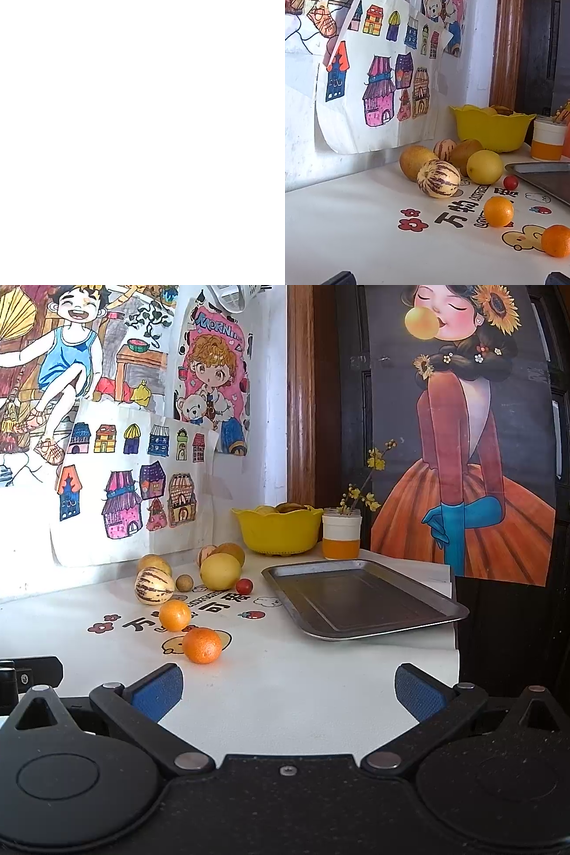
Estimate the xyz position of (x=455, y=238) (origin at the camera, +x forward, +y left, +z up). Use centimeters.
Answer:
(26.8, -2.6, -9.0)

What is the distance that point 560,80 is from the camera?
0.933 m

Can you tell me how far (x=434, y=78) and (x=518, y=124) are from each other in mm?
212

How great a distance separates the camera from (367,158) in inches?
17.80

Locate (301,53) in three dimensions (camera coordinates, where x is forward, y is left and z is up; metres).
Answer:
(0.304, 0.141, 0.106)

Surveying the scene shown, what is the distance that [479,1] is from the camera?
0.798m

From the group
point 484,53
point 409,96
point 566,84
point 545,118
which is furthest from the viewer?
point 566,84

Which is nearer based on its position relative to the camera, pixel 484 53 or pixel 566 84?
pixel 484 53

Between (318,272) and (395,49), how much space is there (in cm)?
37.1

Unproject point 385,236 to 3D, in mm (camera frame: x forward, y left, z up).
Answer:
(257, 39, -84)

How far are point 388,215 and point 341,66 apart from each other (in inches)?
7.92

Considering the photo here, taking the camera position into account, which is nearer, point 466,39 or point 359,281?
point 359,281

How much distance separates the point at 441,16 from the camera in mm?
622

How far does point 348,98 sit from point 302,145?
3.81 inches

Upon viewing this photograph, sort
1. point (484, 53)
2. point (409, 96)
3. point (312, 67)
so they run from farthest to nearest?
point (484, 53)
point (409, 96)
point (312, 67)

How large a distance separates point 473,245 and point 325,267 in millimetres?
134

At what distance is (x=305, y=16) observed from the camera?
0.298 metres

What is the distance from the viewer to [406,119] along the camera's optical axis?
522 mm

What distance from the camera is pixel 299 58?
0.994 feet

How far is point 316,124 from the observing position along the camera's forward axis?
13.56 inches

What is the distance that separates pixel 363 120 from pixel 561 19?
832mm

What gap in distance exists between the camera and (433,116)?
647 mm

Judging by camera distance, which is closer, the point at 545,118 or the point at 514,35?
the point at 545,118
